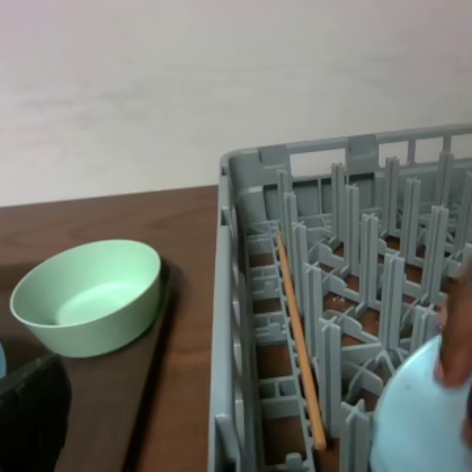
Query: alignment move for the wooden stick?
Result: right by 2.7 cm; down by 14.0 cm
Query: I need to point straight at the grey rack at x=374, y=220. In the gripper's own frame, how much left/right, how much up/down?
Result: right by 7.7 cm; down by 5.2 cm
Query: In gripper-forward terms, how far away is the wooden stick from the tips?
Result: approx. 11.4 cm
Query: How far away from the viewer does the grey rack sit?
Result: approx. 31.9 cm
